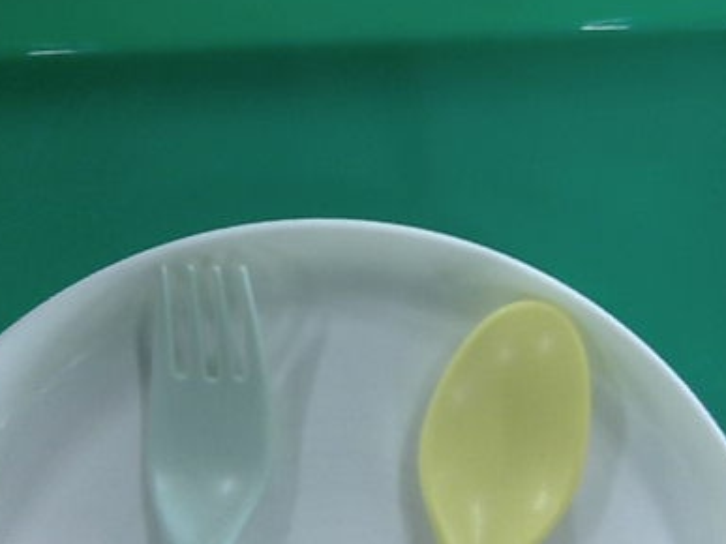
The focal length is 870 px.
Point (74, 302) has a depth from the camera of 17.3 cm.
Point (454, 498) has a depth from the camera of 17.6 cm.
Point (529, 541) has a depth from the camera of 17.5 cm.
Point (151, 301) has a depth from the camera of 17.7 cm.
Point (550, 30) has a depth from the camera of 18.3 cm.
